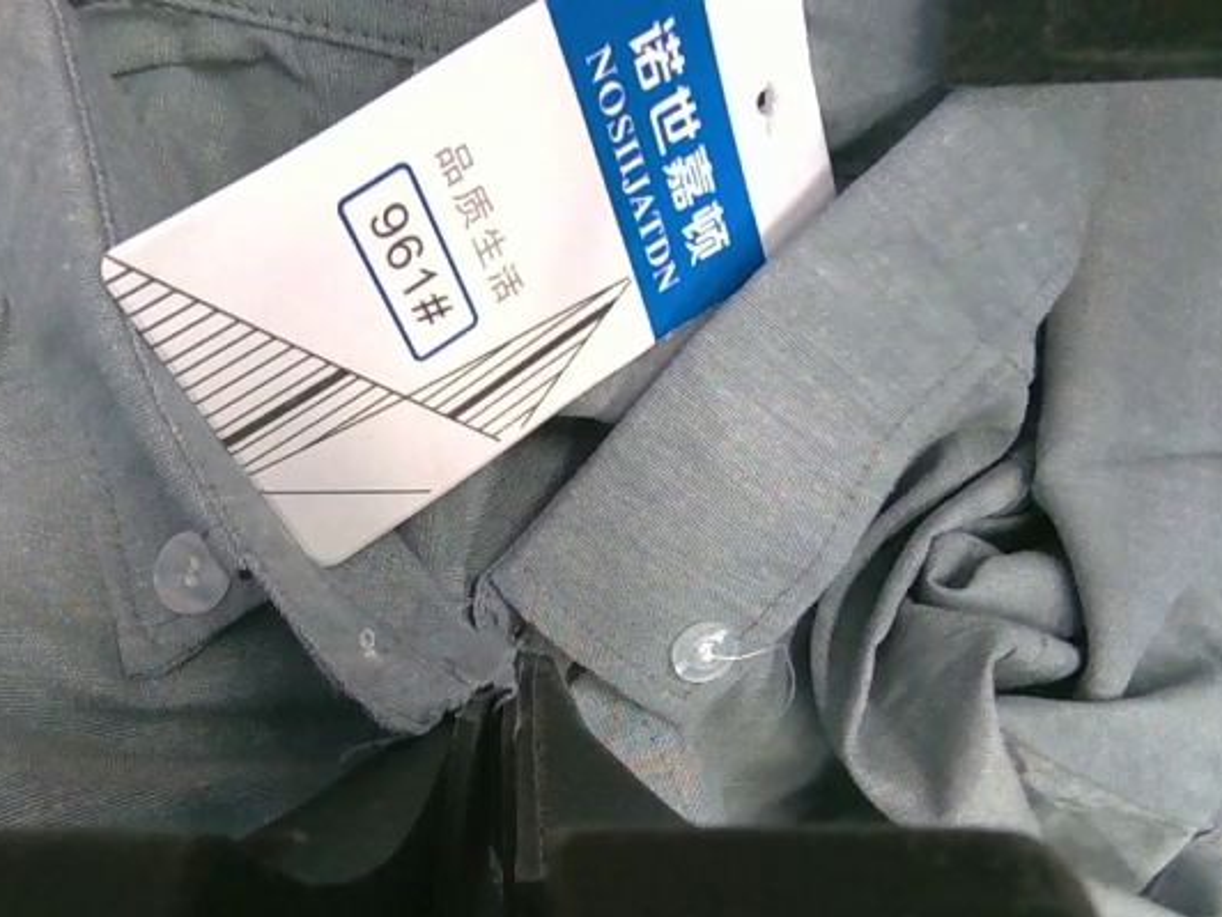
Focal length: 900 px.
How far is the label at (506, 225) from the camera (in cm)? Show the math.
Actual size ≈ 4.6 cm
Edge pixels: (409, 79), (607, 375)
Size in the image = √((607 - 409)² + (375 - 79)²) = 356 px
Depth = focal length · actual size / size in the image = 900 · 4.6 / 356 = 11.6 cm
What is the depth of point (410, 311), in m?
0.11
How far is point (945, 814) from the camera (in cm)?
15.0
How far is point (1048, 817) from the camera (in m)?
0.18
